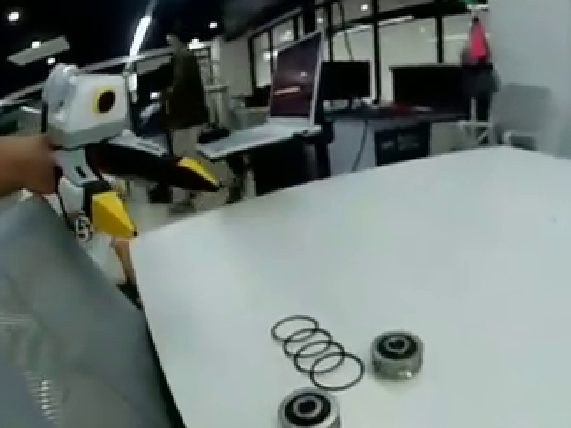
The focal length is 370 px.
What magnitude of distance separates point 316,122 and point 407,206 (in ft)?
1.116

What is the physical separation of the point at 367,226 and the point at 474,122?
2.193 metres

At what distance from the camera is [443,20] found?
3.085m

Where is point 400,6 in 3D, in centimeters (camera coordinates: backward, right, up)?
(-347.3, 109.5, 231.4)

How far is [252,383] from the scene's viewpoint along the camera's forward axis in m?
0.276

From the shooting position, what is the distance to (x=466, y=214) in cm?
54.7

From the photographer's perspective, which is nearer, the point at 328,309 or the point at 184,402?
the point at 184,402

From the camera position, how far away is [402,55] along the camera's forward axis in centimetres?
368.3

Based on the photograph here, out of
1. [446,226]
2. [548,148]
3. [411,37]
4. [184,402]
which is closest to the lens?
[184,402]

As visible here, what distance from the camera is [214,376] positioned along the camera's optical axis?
0.948ft

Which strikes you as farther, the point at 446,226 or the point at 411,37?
the point at 411,37

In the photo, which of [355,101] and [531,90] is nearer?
[531,90]

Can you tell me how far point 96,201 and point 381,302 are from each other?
0.921 feet

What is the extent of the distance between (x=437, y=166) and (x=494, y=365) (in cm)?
70.5

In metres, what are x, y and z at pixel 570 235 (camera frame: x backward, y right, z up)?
(-0.432, 0.415, -0.020)

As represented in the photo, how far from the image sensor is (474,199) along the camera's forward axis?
61.1 cm

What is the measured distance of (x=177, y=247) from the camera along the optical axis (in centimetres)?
56.8

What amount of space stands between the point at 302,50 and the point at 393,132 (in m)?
1.474

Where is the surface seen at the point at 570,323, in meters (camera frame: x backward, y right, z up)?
(-0.263, 0.264, -0.099)

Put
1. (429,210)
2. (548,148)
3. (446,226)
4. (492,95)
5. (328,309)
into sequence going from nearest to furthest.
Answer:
(328,309) < (446,226) < (429,210) < (548,148) < (492,95)

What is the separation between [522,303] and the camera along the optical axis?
30.8cm

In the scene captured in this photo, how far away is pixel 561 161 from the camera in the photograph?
0.885 metres

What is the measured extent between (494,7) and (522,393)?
2.720 m
